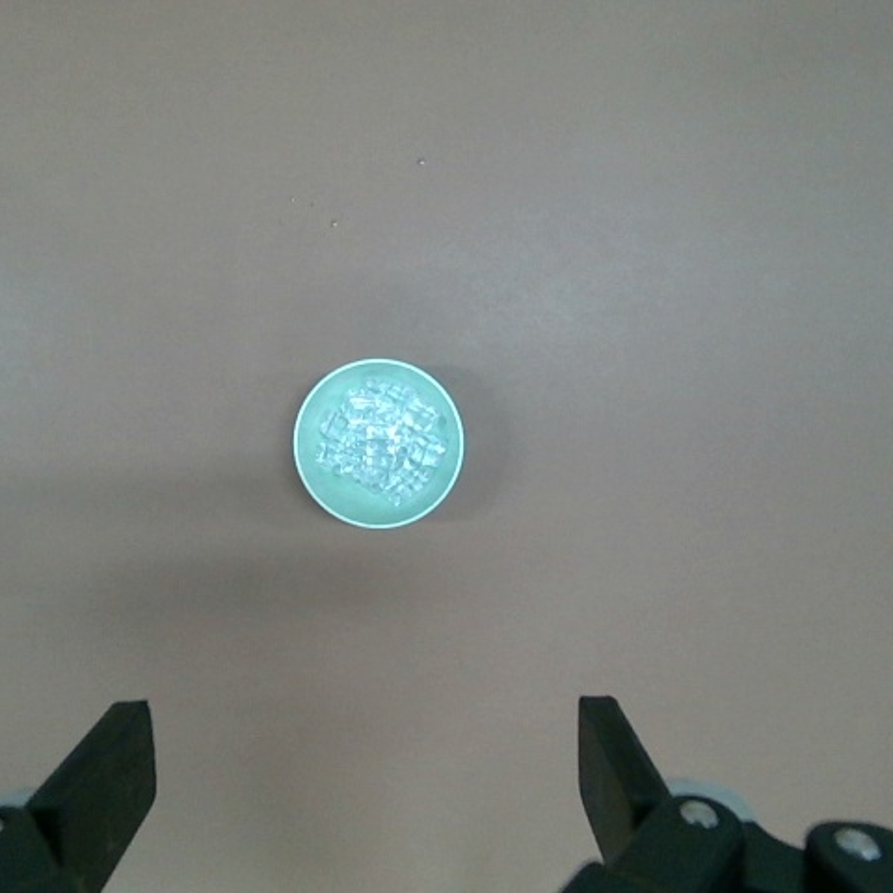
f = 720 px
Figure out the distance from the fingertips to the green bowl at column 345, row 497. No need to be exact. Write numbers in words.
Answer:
seventeen inches
